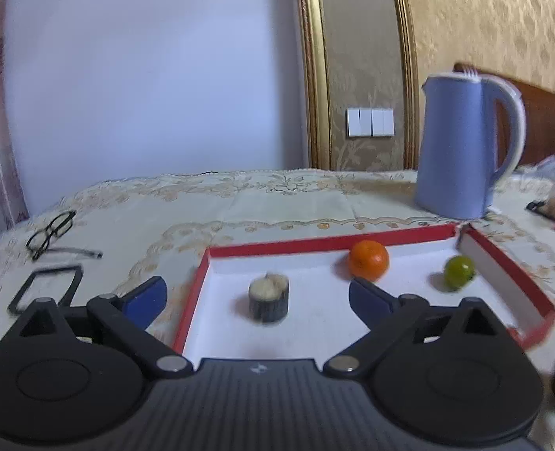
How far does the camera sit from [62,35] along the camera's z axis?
28.03 inches

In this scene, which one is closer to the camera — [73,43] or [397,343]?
[397,343]

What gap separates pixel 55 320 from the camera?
0.06 meters

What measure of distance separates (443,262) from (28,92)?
1408 millimetres

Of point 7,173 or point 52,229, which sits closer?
point 52,229

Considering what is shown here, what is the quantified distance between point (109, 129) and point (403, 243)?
1.02 m

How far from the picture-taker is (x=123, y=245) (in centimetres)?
39.3

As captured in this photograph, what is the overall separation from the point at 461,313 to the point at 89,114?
1165 mm

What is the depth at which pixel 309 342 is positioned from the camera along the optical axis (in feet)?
0.74

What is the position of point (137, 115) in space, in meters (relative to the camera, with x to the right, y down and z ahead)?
(-0.488, -0.385, 0.893)

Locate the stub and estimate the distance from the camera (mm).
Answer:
(268,297), 236 mm

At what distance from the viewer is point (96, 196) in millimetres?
623

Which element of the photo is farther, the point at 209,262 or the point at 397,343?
the point at 209,262

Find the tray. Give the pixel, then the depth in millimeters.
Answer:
[329, 241], 320 millimeters

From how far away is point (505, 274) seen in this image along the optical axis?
9.49 inches

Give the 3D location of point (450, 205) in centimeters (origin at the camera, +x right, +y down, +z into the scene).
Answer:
(28.3, -2.9, 41.9)

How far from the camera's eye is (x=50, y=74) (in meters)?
0.77

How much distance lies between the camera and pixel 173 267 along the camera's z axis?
13.30 inches

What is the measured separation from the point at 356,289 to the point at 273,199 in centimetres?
40.9
